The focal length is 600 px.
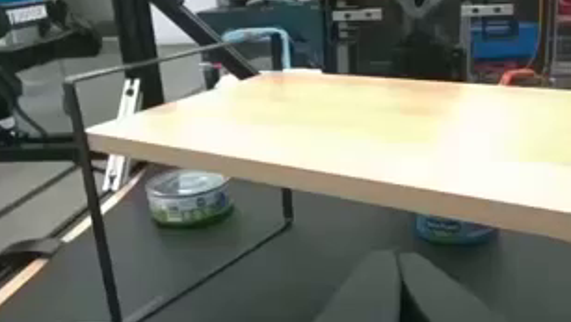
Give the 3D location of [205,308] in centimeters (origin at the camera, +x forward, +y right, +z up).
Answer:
(45.3, -5.8, -11.0)

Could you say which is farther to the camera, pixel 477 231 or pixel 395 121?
pixel 477 231

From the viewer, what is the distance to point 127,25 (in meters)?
0.76

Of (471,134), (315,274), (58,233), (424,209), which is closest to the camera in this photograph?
(424,209)

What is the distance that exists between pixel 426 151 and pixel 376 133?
4.4 centimetres

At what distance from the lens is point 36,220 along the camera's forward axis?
0.73 meters

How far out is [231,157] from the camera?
1.021 ft

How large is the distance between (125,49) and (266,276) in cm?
40.7

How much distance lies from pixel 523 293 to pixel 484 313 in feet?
1.29

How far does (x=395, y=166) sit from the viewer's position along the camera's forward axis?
0.27m

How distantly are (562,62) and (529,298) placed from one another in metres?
3.57

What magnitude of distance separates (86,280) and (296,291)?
7.11 inches

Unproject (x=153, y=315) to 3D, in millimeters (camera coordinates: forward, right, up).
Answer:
(449, -95, -114)

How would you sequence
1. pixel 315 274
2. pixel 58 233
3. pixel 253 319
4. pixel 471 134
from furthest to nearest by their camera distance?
1. pixel 58 233
2. pixel 315 274
3. pixel 253 319
4. pixel 471 134

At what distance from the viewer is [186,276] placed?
50.2cm

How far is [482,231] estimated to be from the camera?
51.7 centimetres

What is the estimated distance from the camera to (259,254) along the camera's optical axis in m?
0.53

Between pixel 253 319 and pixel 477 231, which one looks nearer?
pixel 253 319

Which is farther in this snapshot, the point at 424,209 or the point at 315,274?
the point at 315,274

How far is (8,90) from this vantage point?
0.85 m

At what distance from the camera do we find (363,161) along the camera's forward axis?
0.28m

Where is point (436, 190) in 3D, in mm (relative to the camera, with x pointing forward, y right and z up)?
(243, 62, -12)

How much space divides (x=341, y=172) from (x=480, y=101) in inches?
5.69
